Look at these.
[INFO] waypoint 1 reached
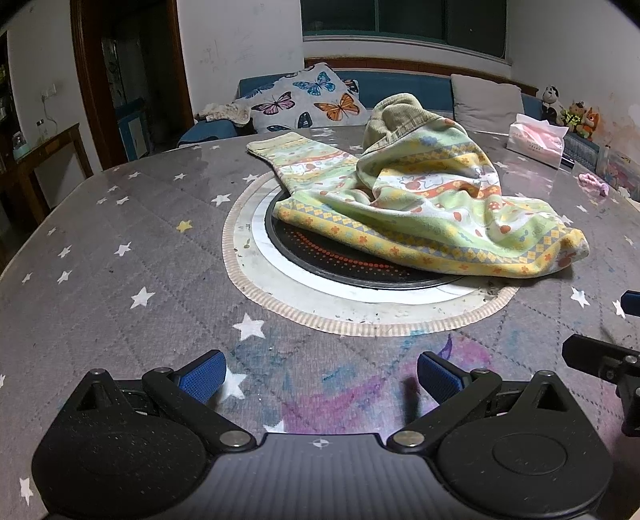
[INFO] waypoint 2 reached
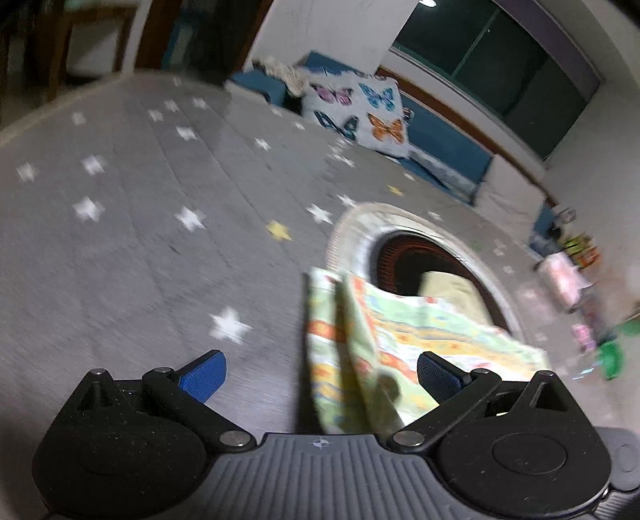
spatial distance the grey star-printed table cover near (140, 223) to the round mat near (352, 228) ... 8 inches
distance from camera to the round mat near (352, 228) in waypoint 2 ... 12 inches
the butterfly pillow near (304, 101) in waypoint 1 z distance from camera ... 52 inches
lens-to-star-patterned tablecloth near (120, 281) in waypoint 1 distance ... 9 inches
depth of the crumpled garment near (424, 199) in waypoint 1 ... 8 inches
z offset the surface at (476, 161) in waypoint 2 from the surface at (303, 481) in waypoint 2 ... 65 inches
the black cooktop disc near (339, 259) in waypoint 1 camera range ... 10 inches
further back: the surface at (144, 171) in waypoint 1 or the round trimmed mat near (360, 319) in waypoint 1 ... the surface at (144, 171) in waypoint 1
